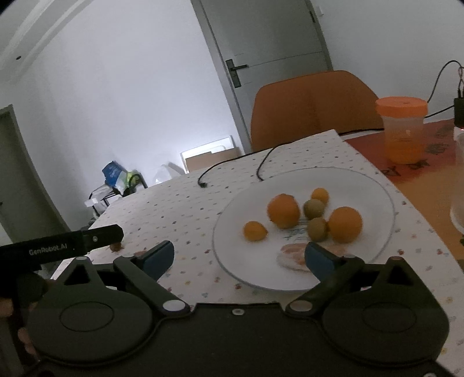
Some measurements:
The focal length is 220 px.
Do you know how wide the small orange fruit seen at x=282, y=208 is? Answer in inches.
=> Approximately 1.5 inches.
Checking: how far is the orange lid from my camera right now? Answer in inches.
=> Approximately 10.3 inches.
